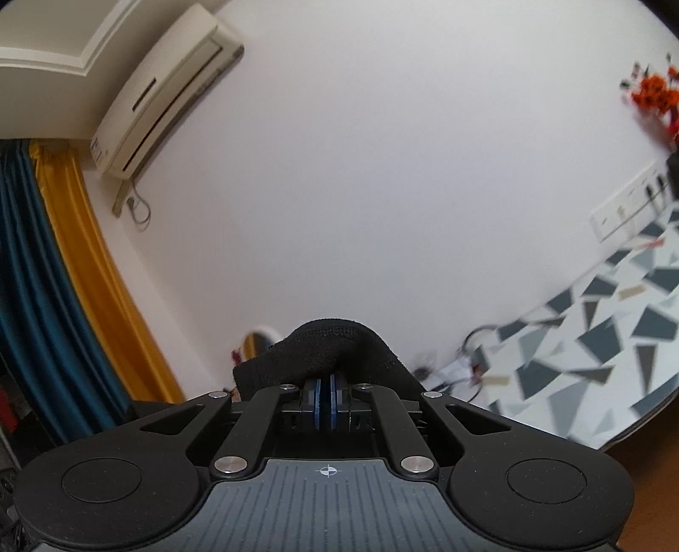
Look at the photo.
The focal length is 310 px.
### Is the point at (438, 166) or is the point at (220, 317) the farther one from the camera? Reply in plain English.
the point at (220, 317)

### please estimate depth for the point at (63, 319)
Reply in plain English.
It's 0.818 meters away.

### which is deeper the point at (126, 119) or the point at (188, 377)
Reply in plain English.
The point at (188, 377) is more distant.

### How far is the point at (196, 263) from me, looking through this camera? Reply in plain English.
The depth is 1.182 meters.

